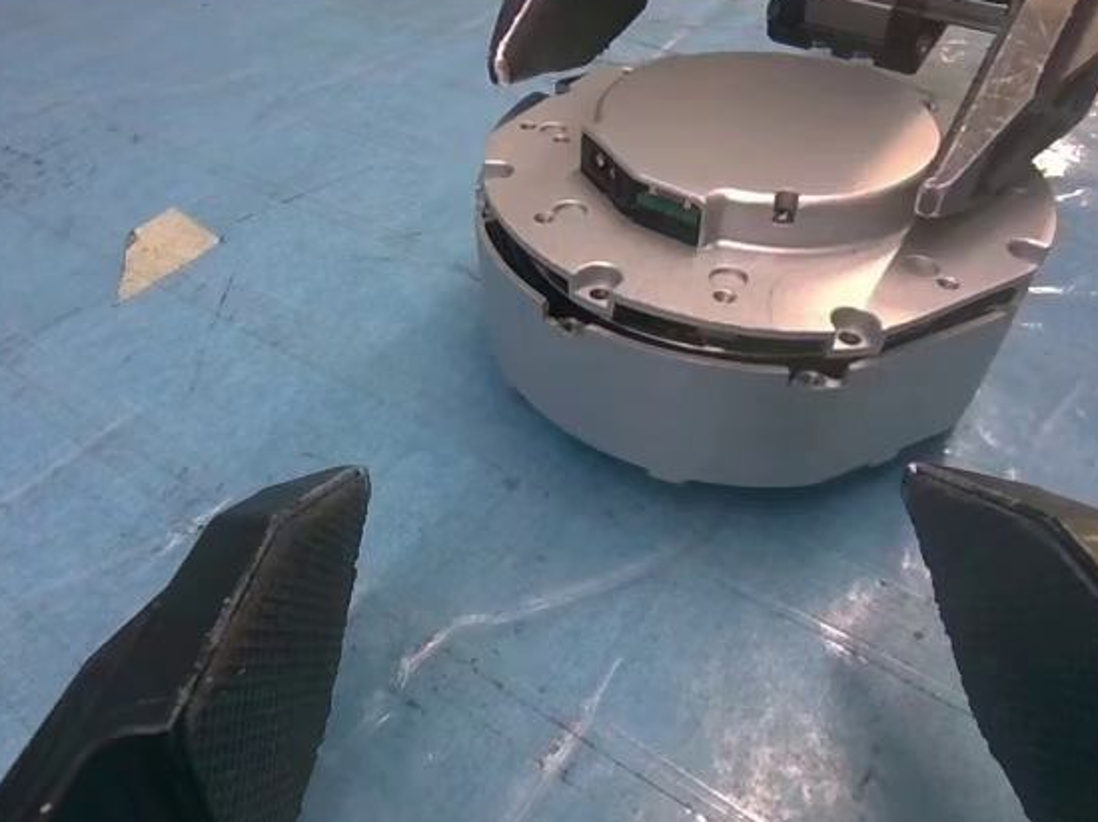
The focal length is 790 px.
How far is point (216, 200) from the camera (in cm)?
20.9
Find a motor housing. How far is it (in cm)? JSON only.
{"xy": [749, 370], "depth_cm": 10.4}
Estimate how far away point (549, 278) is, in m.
0.116
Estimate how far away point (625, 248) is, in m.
0.115
